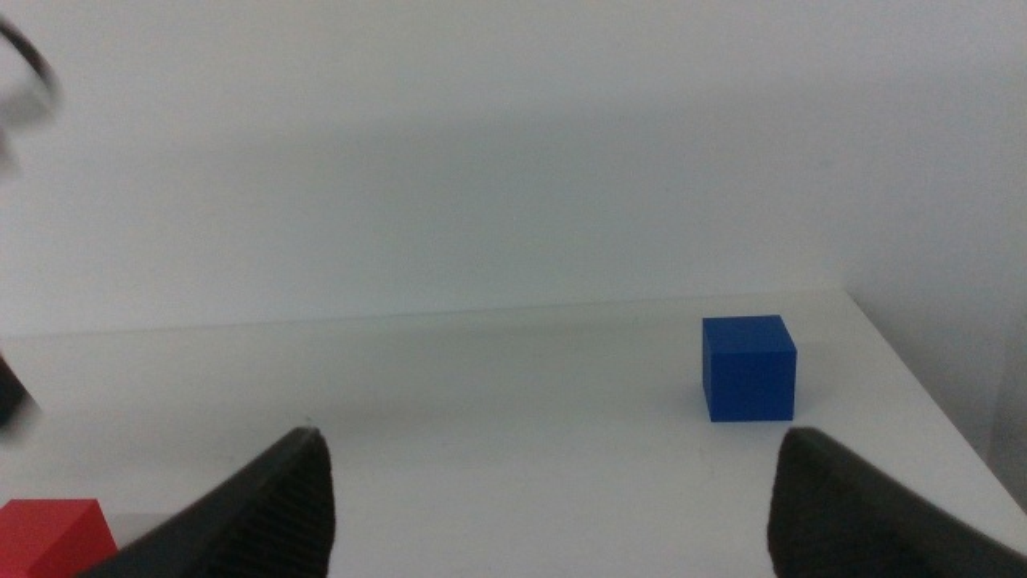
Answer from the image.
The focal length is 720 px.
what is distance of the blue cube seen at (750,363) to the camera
approx. 17.5 inches
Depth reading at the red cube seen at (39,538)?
approx. 13.3 inches
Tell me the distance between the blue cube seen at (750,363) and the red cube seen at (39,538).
approx. 15.2 inches
